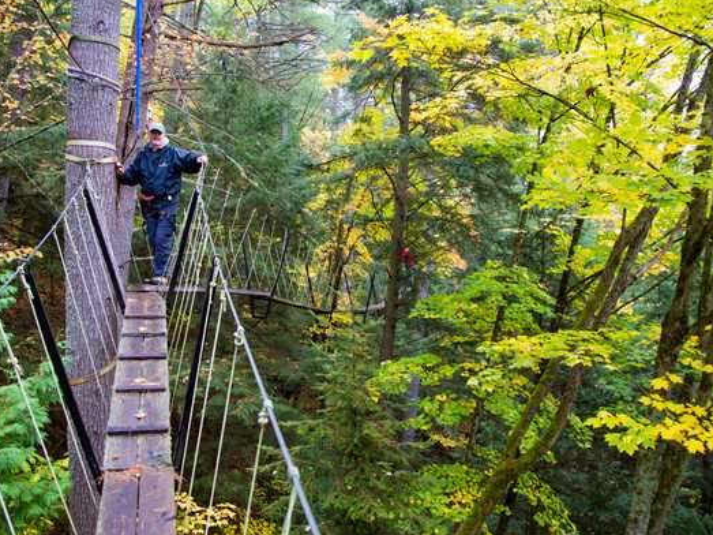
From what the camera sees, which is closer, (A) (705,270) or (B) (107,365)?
(B) (107,365)

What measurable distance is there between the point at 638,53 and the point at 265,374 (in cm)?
639

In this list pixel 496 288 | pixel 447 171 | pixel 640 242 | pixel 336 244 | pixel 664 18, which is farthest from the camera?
pixel 336 244

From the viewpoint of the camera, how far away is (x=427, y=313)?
6892mm

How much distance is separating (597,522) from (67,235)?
421 inches

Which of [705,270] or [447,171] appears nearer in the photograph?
[705,270]

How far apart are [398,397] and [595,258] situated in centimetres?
437

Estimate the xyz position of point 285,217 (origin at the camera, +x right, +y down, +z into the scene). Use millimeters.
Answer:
(-1187, -826, 8472)

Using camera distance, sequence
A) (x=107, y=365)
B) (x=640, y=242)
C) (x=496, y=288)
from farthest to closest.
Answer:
(x=496, y=288) > (x=640, y=242) > (x=107, y=365)

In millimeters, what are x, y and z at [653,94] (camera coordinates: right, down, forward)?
(3051, -1770, 5389)

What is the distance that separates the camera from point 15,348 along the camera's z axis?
6.45 m

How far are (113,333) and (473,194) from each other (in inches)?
240

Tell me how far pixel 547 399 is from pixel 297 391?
4395 mm

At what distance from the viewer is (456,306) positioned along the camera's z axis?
6.70m

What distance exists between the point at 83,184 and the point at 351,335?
2230 millimetres

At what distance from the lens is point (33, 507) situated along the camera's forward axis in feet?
9.36

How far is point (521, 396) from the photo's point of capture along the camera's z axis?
8819mm

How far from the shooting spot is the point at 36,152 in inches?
259

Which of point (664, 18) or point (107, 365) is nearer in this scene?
point (107, 365)

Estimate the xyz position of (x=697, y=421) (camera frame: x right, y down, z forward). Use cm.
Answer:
(249, 112, 379)

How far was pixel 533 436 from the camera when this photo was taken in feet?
22.9

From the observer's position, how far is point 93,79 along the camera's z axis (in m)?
3.16

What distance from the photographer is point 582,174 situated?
4.36m
